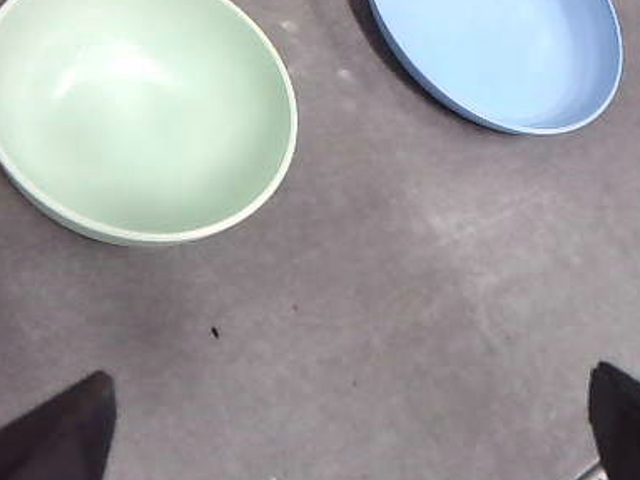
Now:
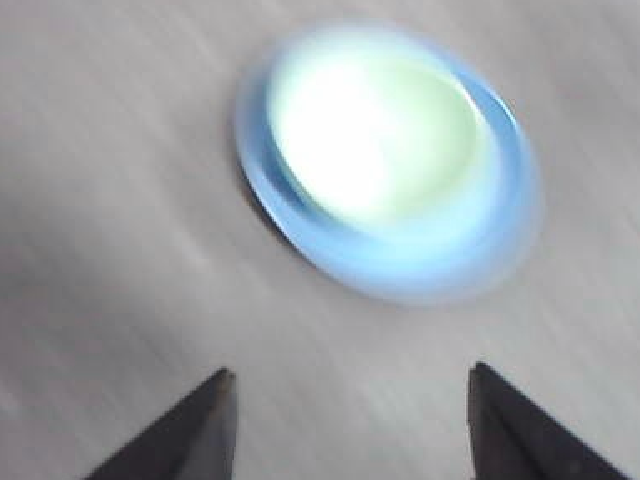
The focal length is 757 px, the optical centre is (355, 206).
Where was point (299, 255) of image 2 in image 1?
[389, 69]
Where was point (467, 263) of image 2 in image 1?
[544, 130]
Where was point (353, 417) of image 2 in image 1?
[413, 230]
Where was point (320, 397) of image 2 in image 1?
[386, 201]
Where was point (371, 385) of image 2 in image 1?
[435, 208]
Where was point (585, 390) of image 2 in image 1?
[630, 280]
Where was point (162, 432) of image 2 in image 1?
on the gripper
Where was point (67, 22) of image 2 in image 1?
out of view
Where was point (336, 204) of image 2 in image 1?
[434, 35]
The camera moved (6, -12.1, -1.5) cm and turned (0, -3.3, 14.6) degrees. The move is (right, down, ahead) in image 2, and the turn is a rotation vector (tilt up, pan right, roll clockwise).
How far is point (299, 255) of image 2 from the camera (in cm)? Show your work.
In image 1: (389, 69)
Lens distortion: small
Corrected for the turn = (389, 69) rotated by (0, 3.3, -14.6) degrees = (397, 59)
Parallax in y = 59 − 255 = -196 px
Pixels from centre = 59 − 206 = -147 px
Depth = (focal length × move down − pixels from centre × move ahead) / parallax = (757 × (-12.1) − (-147) × (-1.5)) / (-196) = (-9159.7 − 220.5) / (-196) = -9380.2 / (-196) = 47.9 cm
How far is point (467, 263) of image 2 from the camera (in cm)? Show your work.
In image 1: (544, 130)
Lens distortion: small
Corrected for the turn = (544, 130) rotated by (0, 3.3, -14.6) degrees = (565, 77)
Parallax in y = 77 − 263 = -186 px
Pixels from centre = 77 − 206 = -129 px
Depth = (focal length × move down − pixels from centre × move ahead) / parallax = (757 × (-12.1) − (-129) × (-1.5)) / (-186) = (-9159.7 − 193.5) / (-186) = -9353.2 / (-186) = 50.3 cm
